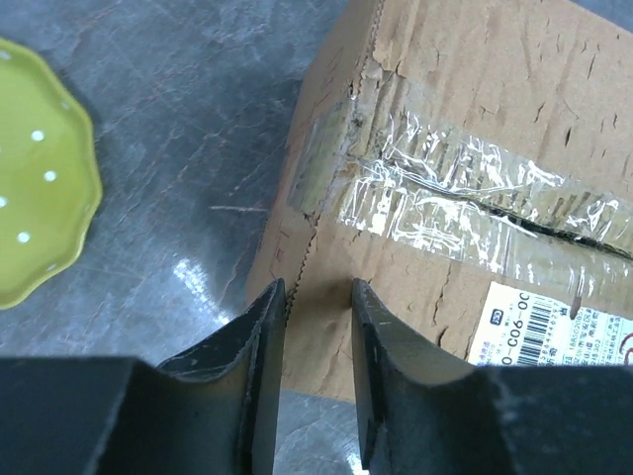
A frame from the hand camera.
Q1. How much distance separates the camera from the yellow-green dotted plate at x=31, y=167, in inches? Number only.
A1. 10.8

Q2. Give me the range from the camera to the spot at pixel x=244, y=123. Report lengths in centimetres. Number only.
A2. 31.4

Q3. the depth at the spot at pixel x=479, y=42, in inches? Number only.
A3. 6.6

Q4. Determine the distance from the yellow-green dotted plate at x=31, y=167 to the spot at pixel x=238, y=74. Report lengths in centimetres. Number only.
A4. 16.7

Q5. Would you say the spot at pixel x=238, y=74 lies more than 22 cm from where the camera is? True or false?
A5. True

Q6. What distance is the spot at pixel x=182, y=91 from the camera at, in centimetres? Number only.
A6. 30.1

